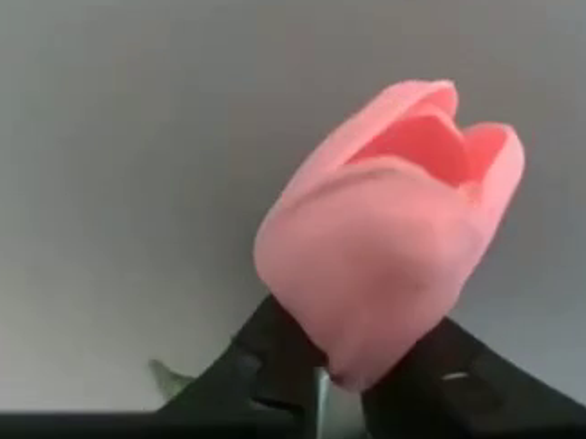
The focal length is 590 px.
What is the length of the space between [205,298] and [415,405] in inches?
2.34

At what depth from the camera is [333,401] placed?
132 millimetres

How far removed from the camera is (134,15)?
8.9cm

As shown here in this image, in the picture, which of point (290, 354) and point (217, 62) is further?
point (217, 62)

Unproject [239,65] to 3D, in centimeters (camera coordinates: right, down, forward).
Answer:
(-0.8, -2.4, 9.1)

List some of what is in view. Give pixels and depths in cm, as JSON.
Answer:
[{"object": "pink tulip bud", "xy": [395, 228], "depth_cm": 7.8}]

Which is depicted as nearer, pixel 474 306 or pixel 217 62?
pixel 217 62

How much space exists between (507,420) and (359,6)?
5.7 cm

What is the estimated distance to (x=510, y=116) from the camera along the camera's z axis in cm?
9.0

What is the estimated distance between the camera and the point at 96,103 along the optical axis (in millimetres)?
99

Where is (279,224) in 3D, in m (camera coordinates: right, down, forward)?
(-0.002, 0.001, 0.086)

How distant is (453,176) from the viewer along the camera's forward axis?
0.277 ft

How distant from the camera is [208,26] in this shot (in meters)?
0.09

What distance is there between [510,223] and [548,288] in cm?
1.6

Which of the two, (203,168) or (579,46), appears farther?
(203,168)

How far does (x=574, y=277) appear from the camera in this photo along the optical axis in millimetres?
106

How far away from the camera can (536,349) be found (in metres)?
0.12

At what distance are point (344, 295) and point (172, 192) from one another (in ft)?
0.14
